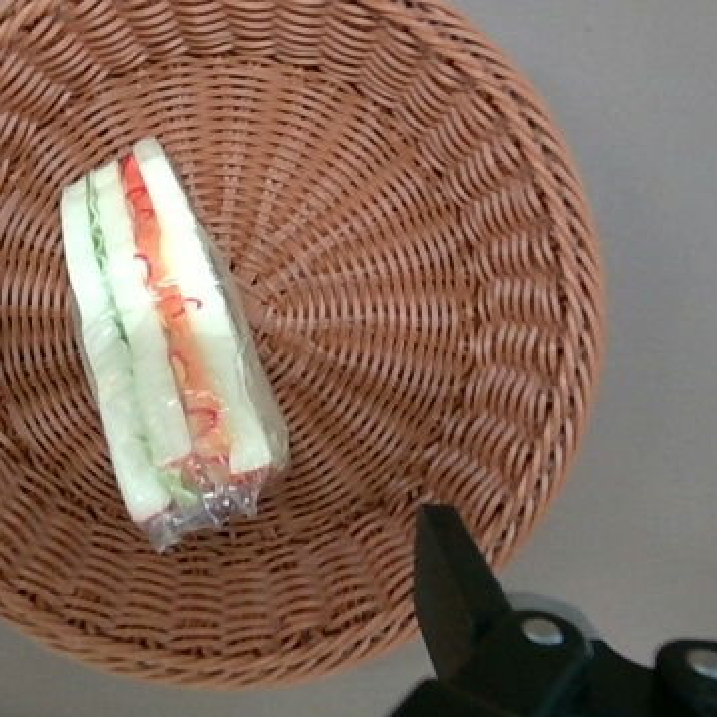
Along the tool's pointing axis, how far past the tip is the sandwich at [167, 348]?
89 mm

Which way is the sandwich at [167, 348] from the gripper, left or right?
left

